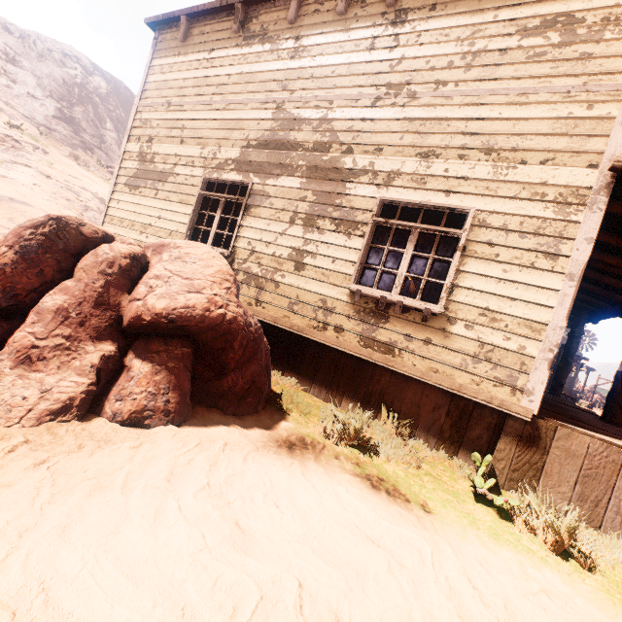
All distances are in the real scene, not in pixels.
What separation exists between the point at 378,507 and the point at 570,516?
5.49 ft

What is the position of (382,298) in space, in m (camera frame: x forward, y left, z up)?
(4.63, -1.06, 0.18)

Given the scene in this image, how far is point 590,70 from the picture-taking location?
3871mm

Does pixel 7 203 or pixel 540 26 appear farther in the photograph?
pixel 7 203

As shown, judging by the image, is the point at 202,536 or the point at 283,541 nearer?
the point at 202,536

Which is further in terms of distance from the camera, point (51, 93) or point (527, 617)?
point (51, 93)

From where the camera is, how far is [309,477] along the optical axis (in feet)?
9.05

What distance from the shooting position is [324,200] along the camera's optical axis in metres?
5.34

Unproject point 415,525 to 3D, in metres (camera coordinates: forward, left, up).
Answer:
(2.54, -0.85, -1.75)

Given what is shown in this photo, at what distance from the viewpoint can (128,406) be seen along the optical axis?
8.93ft

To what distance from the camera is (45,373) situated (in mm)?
2588

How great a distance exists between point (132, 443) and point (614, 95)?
6331 mm

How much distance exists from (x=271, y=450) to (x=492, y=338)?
10.0 feet

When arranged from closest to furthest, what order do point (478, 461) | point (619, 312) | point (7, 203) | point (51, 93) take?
point (478, 461), point (619, 312), point (7, 203), point (51, 93)

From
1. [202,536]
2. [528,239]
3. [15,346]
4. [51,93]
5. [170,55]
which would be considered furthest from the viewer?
[51,93]

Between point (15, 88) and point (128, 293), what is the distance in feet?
141

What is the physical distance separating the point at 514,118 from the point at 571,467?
174 inches

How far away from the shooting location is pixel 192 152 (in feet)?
22.9

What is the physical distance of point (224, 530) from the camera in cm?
188

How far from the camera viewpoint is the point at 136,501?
188 centimetres

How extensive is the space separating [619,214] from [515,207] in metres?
1.62

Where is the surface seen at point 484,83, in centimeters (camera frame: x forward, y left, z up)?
(441, -246, 323)

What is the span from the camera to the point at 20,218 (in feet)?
39.3
